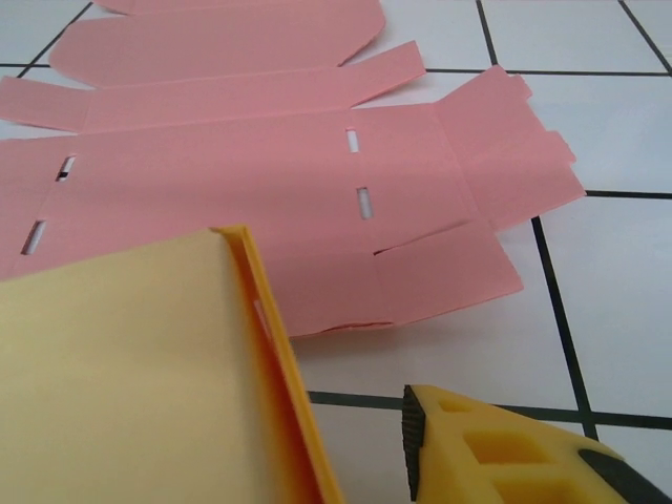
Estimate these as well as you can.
1. Estimate the camera's range to the surface at 309,49. Use m. Tell me briefly.
Depth: 0.263 metres.
2. How much distance separates the camera from the surface at 177,139 in m? Tell me briefly.
It's roughly 0.217 metres from the lens.
3. Is the surface at 470,276 less than 0.3 metres away from where the picture was taken?
Yep
4. At what distance from the camera does the surface at 125,16 appear in m? Tell me briefly.
Estimated at 0.305 metres.
5. the depth at the surface at 395,434 in m? Tell me briefly.
About 0.129 metres from the camera.
